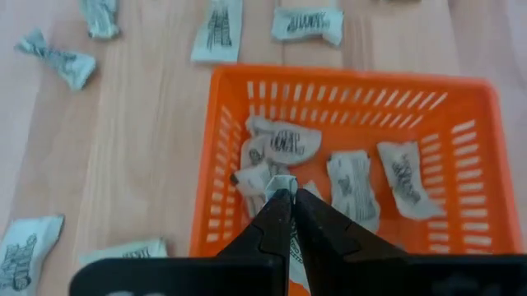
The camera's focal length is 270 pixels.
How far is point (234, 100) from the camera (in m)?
0.16
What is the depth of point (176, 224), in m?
0.18
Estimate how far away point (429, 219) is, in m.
0.17
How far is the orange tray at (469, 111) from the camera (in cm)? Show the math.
True size ≈ 15.1 cm
Opposite edges: (201, 160), (506, 157)
Size in pixels = √((506 - 201)² + (160 - 157)²) = 305 px
Depth = focal length · true size / size in pixels = 270 · 15.1 / 305 = 13.4 cm
